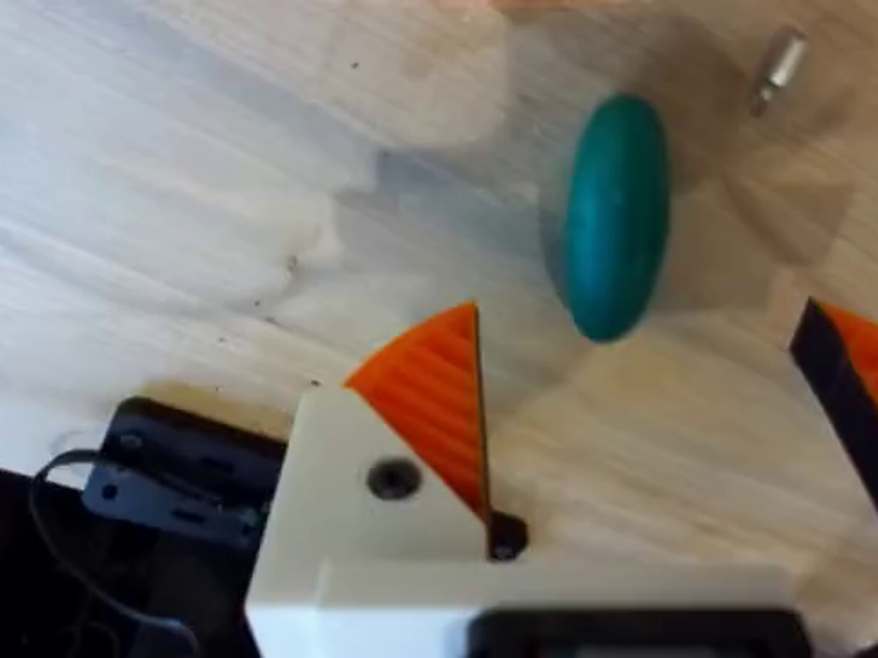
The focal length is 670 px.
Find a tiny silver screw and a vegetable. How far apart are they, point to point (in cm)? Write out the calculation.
Tiny silver screw: at (781, 70), depth ≈ 21.7 cm
Vegetable: at (615, 214), depth ≈ 21.2 cm
Offset across the image ≈ 7.3 cm
Depth offset = 21.7 - 21.2 = 0.5 cm
Total distance = sqrt(offset across the image^2 + depth offset^2) = sqrt(7.3^2 + 0.5^2) = 7.3 cm
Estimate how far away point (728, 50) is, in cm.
21.3
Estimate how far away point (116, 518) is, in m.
0.319
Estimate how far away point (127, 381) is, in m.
0.279
